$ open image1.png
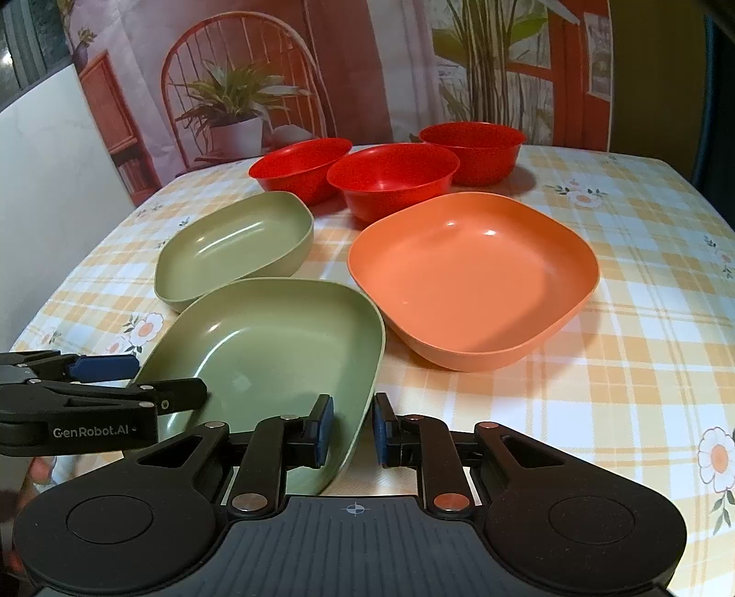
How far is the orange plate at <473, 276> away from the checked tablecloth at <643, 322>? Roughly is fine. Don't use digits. Thirteen centimetres.
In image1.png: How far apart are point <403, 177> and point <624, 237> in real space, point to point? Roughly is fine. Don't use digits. Twenty-two centimetres.
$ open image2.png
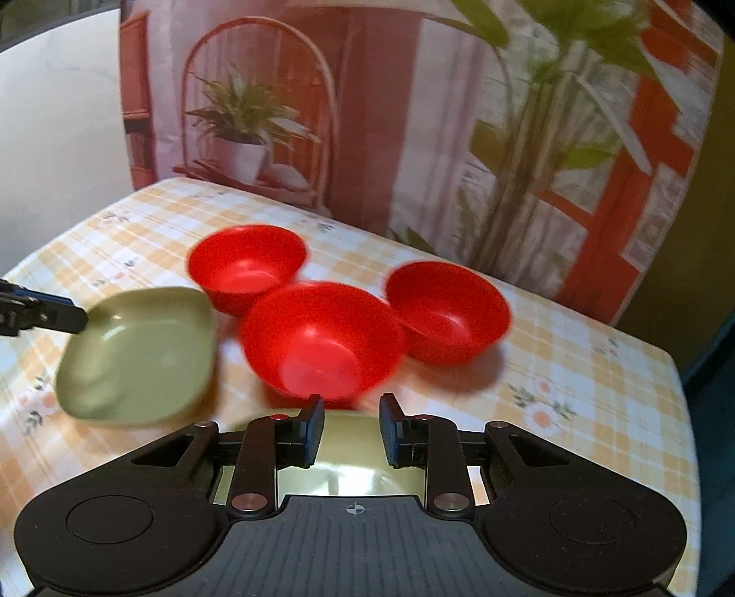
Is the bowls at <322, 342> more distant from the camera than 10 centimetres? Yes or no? Yes.
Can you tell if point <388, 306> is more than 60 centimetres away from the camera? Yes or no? No.
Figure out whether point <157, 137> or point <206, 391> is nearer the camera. Point <206, 391>.
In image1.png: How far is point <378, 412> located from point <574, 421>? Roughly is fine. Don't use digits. Eleven centimetres.
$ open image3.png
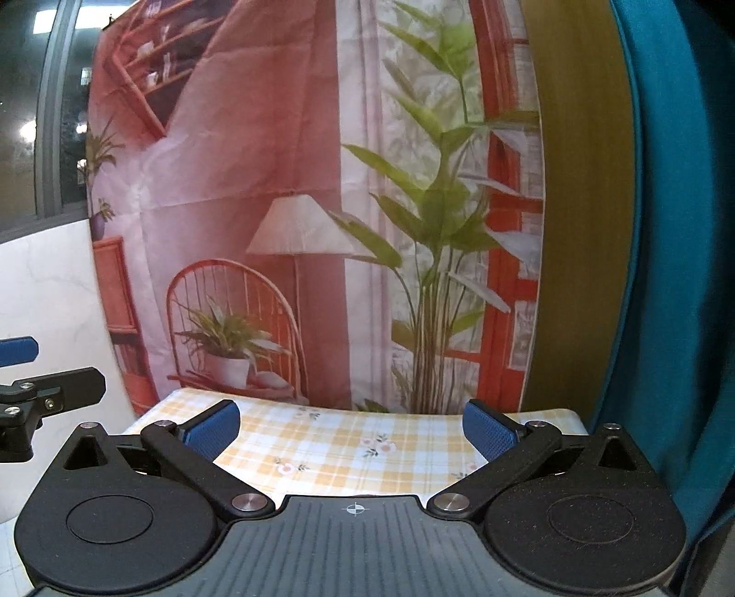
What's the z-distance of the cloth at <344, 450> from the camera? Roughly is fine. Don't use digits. Fifty-eight centimetres.
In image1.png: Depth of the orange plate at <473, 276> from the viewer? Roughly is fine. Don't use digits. Twenty-three centimetres.
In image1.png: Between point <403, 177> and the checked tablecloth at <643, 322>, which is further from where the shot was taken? Point <403, 177>.
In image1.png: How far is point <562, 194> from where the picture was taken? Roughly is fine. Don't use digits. Twenty-nine centimetres.
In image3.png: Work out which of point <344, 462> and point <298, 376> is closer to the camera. Point <344, 462>.
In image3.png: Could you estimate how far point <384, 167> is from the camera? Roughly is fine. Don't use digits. Sixty centimetres.
